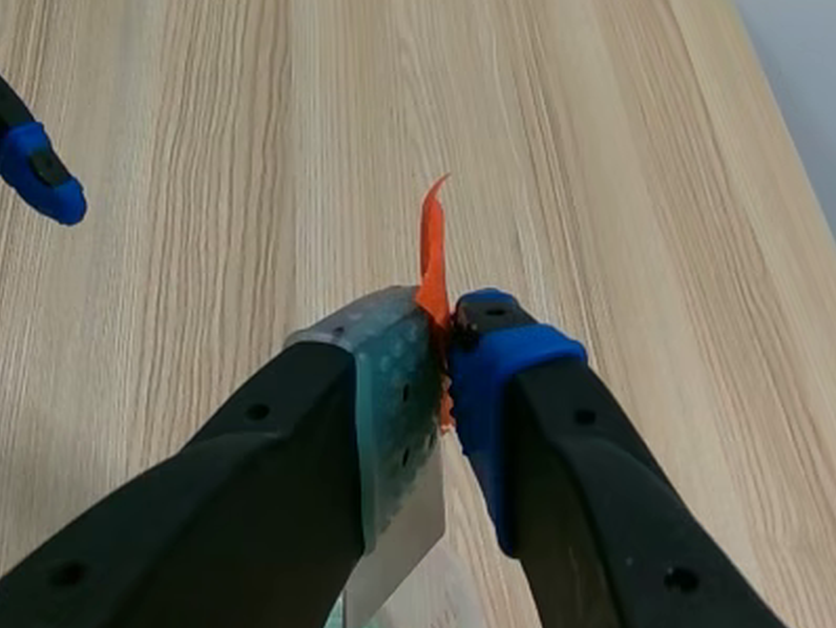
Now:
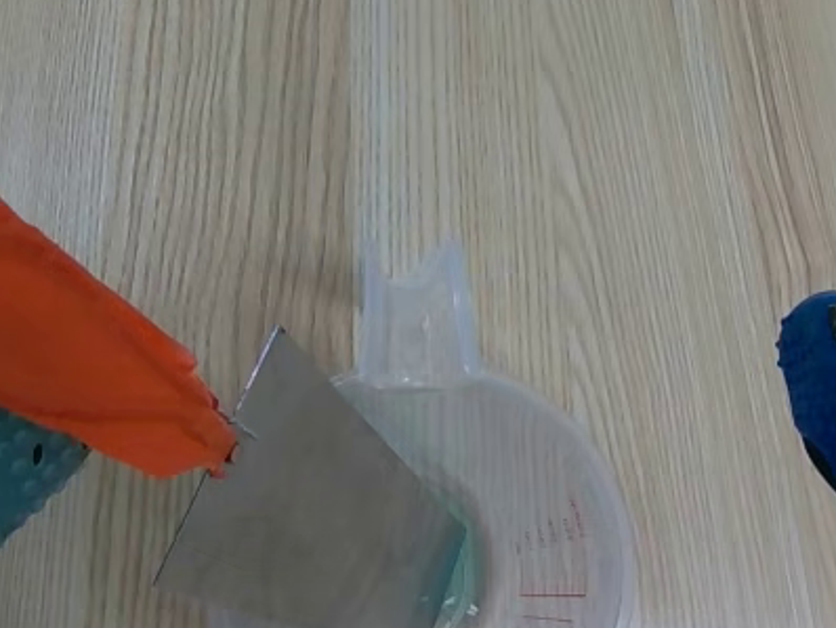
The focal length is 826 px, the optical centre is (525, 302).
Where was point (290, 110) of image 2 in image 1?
[256, 347]
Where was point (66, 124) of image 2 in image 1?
[99, 364]
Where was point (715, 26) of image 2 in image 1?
[552, 272]
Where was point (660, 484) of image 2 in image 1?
[520, 597]
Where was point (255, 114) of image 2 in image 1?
[231, 351]
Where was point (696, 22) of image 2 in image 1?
[539, 270]
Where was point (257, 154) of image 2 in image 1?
[233, 379]
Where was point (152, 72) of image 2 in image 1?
[159, 324]
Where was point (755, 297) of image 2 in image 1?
hidden
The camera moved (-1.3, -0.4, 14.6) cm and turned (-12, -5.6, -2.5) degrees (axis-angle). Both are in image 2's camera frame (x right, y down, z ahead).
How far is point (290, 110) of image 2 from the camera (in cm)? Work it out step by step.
Same point in image 1: (256, 347)
Lens distortion: small
Without the rotation = (256, 347) rotated by (12, 5.6, 2.5) degrees = (343, 164)
Disparity in y = 164 - 110 = 54 px
Pixels from centre = 164 - 302 = -138 px
Depth = (focal length × move down - pixels from centre × move ahead) / disparity = (826 × (-0.4) - (-138) × 14.6) / 54 = (-330.4 - (-2014.8)) / 54 = 1684.4 / 54 = 31.2 cm
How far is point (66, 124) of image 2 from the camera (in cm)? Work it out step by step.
Same point in image 1: (99, 364)
Lens distortion: small
Without the rotation = (99, 364) rotated by (12, 5.6, 2.5) degrees = (195, 175)
Disparity in x = 195 - 66 = 129 px
Pixels from centre = 195 - 525 = -330 px
Depth = (focal length × move right - pixels from centre × move ahead) / disparity = (826 × (-1.3) - (-330) × 14.6) / 129 = (-1073.8 - (-4818)) / 129 = 3744.2 / 129 = 29.0 cm
